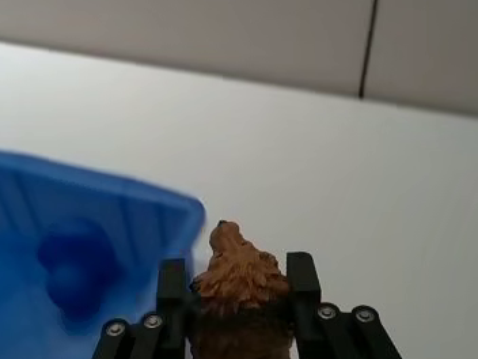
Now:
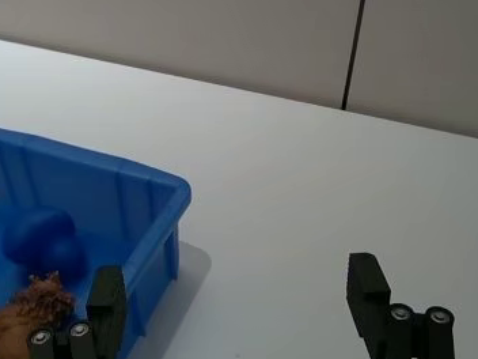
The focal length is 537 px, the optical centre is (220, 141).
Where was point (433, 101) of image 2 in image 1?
[459, 87]
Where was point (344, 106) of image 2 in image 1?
[362, 92]
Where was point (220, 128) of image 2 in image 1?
[230, 128]
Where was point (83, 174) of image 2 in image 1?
[84, 197]
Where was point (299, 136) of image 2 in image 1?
[316, 133]
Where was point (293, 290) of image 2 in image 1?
hidden
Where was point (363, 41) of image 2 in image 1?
[381, 26]
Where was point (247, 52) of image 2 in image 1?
[255, 42]
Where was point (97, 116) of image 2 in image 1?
[96, 121]
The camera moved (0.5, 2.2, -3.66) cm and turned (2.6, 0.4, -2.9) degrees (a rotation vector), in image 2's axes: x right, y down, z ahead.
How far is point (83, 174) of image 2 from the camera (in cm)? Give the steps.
Same point in image 1: (84, 197)
Lens distortion: small
Corrected for the turn = (84, 197) rotated by (-2.6, -0.4, 2.9) degrees = (76, 215)
Parallax in y = 215 − 174 = 41 px
Pixels from centre = 215 − 141 = 74 px
Depth = (focal length × move down − pixels from centre × move ahead) ÷ parallax = (537 × 2.2 − 74 × (-3.66)) ÷ 41 = (1181.4 − (-270.84)) ÷ 41 = 1452.24 ÷ 41 = 35.4 cm
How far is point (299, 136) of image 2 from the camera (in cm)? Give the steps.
Same point in image 1: (316, 133)
Lens distortion: small
Corrected for the turn = (316, 133) rotated by (-2.6, -0.4, 2.9) degrees = (312, 162)
Parallax in y = 162 − 136 = 26 px
Pixels from centre = 162 − 141 = 21 px
Depth = (focal length × move down − pixels from centre × move ahead) ÷ parallax = (537 × 2.2 − 21 × (-3.66)) ÷ 26 = (1181.4 − (-76.86)) ÷ 26 = 1258.26 ÷ 26 = 48.4 cm
